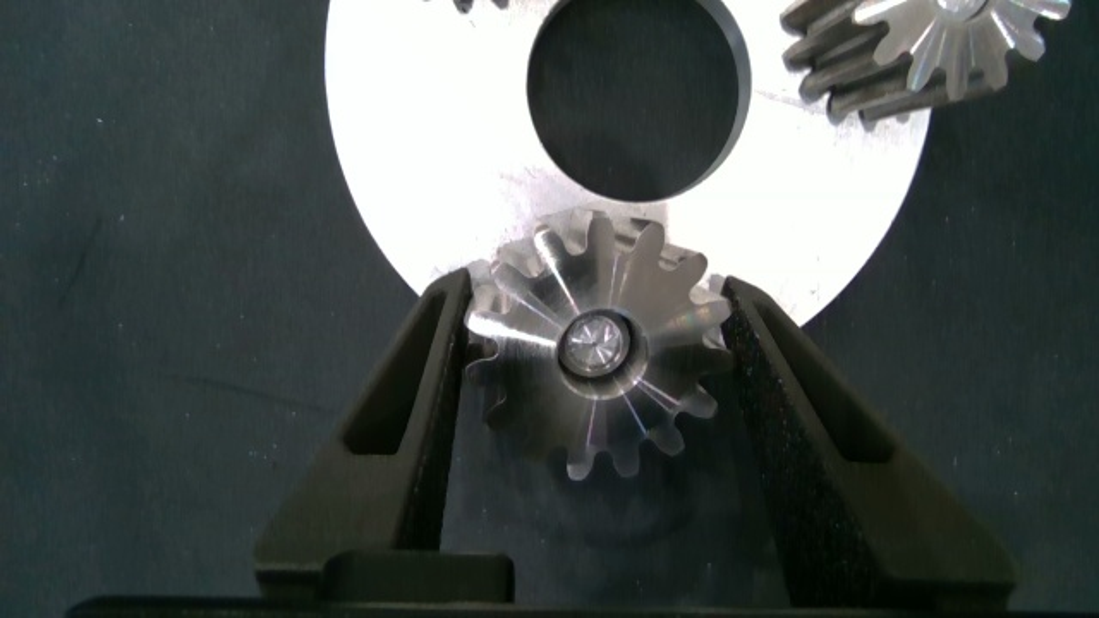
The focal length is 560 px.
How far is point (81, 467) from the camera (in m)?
0.138
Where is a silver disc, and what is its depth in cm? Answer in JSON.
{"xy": [455, 179], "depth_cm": 12.6}
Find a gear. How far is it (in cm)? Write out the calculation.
Pixel: (596, 318)
Edges: (599, 213), (599, 452)
Apparent size = 452 - 213 = 239 px
True size ≈ 4.5 cm
Depth = focal length × true size / apparent size = 560 × 4.5 / 239 = 10.5 cm
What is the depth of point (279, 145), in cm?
12.9
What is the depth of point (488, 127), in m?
0.125
